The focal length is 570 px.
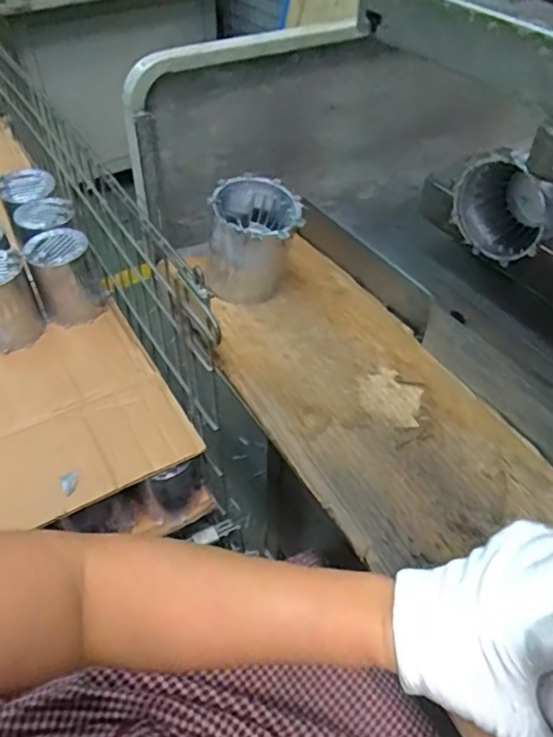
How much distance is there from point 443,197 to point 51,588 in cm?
49.7

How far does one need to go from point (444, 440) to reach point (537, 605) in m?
0.236

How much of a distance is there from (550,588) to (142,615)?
0.739 ft

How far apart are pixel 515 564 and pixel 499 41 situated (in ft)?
1.029

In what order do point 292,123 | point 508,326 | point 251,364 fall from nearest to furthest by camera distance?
point 508,326 < point 251,364 < point 292,123

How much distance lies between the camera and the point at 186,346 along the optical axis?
0.635 meters

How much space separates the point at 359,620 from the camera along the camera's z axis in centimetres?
33.9

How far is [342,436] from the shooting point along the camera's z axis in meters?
0.526

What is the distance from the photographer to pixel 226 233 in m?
0.583

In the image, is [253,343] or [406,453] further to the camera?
[253,343]

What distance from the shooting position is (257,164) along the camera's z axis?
733 millimetres

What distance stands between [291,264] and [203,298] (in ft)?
0.662

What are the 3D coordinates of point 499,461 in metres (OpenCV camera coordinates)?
(0.201, 0.084, 0.511)

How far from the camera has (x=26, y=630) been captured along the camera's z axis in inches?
11.38

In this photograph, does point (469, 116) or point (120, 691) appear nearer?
point (120, 691)

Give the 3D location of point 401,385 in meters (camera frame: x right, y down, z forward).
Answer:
(0.126, 0.017, 0.569)

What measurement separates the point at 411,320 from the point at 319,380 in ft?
0.452

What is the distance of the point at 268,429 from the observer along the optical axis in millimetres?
537

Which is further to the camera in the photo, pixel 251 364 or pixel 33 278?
pixel 33 278

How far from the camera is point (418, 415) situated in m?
0.539

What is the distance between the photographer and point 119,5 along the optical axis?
1.634 metres

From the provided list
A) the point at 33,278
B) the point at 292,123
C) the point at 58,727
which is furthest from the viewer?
the point at 33,278

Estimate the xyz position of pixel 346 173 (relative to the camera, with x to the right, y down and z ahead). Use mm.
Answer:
(101, -283, 826)
